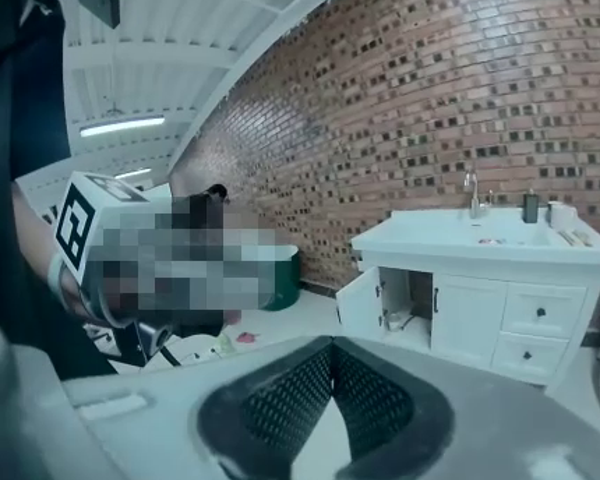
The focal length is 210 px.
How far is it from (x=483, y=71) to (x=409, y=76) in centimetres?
39.2

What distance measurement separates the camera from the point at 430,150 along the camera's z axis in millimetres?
942

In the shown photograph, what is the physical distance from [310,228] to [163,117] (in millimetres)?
2662

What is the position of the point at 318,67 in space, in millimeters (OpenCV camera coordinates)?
(96, -1234, 1253)

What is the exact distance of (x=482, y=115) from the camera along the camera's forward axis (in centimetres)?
68.8

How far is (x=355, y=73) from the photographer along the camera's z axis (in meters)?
1.086

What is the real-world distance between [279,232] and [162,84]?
8.572 feet

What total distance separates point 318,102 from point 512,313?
5.456ft

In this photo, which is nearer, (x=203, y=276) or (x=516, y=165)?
(x=203, y=276)

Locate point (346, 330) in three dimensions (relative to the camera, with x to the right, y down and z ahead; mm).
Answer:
(194, 392, 858)

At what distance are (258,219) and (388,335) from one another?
5.826 ft

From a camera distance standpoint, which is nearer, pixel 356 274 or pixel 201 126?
pixel 356 274

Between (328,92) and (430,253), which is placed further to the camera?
(328,92)

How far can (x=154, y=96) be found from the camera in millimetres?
2473

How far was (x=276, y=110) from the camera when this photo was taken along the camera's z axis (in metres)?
1.697

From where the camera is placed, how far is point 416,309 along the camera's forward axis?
46.93 inches

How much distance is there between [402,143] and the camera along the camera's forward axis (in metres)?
1.042

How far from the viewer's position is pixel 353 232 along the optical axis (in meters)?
1.524

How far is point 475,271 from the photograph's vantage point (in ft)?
1.956

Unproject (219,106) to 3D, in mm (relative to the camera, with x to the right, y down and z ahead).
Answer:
(-1075, -1686, 2409)

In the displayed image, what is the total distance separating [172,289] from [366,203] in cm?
136.4

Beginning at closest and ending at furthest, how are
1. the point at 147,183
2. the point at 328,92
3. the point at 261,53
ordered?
the point at 328,92 → the point at 261,53 → the point at 147,183

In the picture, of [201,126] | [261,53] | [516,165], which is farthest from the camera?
[201,126]
